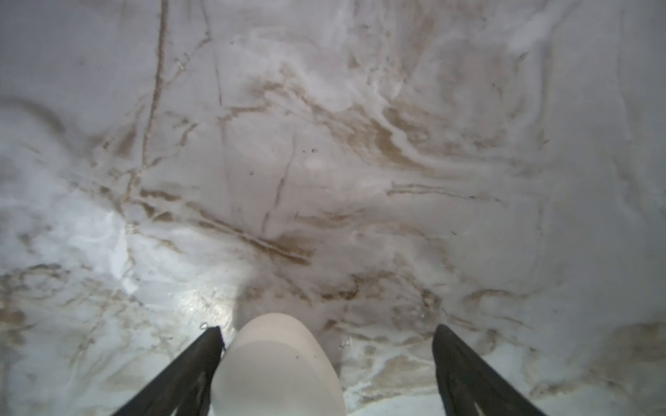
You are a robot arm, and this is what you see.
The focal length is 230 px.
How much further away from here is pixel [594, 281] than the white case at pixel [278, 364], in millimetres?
Looks like 34 mm.
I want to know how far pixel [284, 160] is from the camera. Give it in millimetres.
Around 103 mm.
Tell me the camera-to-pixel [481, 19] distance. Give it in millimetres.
About 103 mm from the camera.
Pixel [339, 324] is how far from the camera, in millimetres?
109 mm from the camera.
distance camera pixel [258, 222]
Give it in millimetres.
104 mm, roughly.
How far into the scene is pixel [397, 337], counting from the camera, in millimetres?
Pixel [397, 337] sits about 111 mm away.
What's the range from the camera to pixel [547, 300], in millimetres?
Approximately 114 mm.
